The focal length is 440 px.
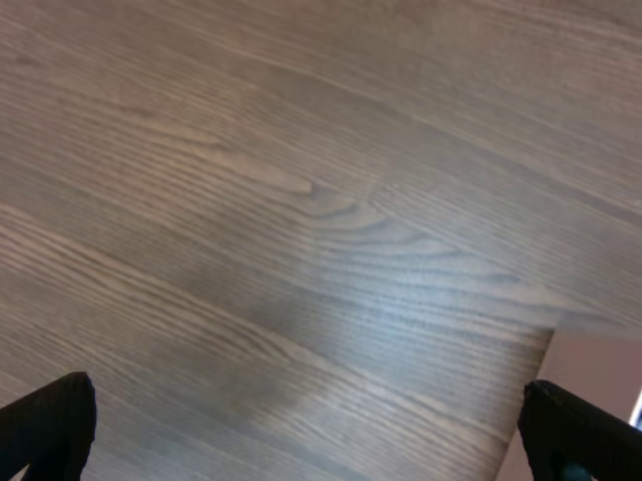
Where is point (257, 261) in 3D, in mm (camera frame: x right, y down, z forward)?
(-51, 17, 348)

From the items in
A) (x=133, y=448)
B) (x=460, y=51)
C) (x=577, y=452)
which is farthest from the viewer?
(x=460, y=51)

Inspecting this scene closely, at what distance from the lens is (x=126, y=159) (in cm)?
35.3

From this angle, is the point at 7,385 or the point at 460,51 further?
the point at 460,51

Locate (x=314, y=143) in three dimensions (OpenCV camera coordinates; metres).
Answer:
(-0.005, -0.081, 0.364)

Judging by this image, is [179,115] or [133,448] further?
[179,115]

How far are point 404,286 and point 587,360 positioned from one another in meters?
0.135

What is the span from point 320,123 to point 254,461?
27.5cm

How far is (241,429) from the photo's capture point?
1.086ft

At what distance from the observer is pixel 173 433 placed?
32.8 cm

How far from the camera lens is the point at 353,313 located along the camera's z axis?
34.7 cm

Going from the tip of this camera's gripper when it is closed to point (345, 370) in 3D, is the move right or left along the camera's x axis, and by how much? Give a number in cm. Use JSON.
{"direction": "right", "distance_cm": 2.2}

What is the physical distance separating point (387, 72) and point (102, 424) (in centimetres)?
36.6

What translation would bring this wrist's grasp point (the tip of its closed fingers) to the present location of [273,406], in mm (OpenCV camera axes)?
(-34, 95, 239)

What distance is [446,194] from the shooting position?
0.365 m

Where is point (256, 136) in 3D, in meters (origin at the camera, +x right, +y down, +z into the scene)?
(-0.054, -0.086, 0.362)

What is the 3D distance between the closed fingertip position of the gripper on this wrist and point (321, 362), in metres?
0.254

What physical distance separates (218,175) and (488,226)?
22.7cm

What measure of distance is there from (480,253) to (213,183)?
8.94 inches

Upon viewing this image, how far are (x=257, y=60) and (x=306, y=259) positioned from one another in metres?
0.177

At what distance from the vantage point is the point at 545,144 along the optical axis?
1.232 ft

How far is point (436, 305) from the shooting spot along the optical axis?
1.155 feet

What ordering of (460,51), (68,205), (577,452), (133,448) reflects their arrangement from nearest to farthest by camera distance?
(577,452)
(133,448)
(68,205)
(460,51)

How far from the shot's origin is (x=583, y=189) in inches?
14.66

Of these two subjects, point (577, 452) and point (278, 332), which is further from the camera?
point (278, 332)

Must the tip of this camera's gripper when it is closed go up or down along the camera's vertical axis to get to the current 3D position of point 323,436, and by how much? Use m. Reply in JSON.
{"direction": "down", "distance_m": 0.117}

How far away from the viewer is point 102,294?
0.338m
